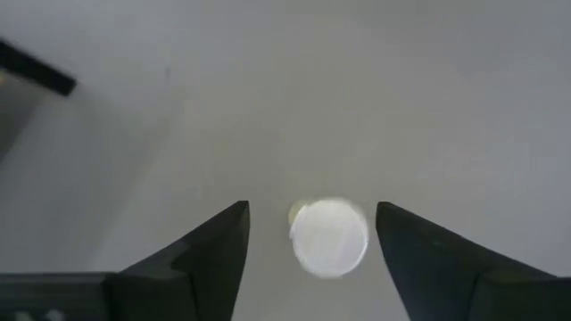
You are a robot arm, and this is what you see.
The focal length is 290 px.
How wide does the hand have to open to take the white cap?
-> 2.7 cm
Could you estimate how far the white cap is from the camera?
A: 10.1 cm
B: 6.0 cm
-> A
